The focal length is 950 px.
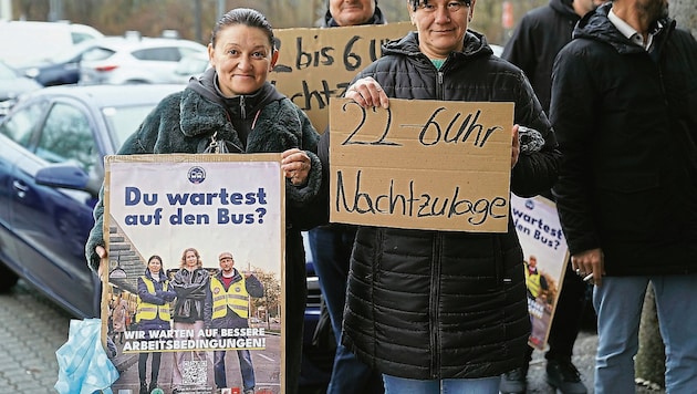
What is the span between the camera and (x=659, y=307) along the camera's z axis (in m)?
3.70

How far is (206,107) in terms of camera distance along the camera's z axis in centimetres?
304

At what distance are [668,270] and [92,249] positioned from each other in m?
2.10

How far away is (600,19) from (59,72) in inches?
819

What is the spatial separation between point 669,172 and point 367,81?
1.35m

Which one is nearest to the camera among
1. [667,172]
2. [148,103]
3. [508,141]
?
[508,141]

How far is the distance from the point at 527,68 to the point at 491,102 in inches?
84.0

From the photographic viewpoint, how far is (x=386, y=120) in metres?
2.85

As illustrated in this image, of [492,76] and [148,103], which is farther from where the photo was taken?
[148,103]

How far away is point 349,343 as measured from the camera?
313 cm

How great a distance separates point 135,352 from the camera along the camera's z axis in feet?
9.53

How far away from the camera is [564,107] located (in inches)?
141

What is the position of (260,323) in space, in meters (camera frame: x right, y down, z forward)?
(-0.27, 0.39, 2.92)

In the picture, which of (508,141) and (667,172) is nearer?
(508,141)

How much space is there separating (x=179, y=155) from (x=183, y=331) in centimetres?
54

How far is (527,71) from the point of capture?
16.0 ft

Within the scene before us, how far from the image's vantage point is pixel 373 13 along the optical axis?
420 cm

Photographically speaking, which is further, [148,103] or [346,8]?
[148,103]

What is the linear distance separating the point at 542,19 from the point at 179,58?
67.4ft

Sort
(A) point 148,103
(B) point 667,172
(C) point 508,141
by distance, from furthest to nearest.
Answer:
(A) point 148,103 → (B) point 667,172 → (C) point 508,141

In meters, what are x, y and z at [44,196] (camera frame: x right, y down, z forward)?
(-1.88, 0.00, 5.86)

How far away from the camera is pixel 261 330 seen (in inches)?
115

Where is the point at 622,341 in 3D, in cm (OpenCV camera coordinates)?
(106, 56, 366)
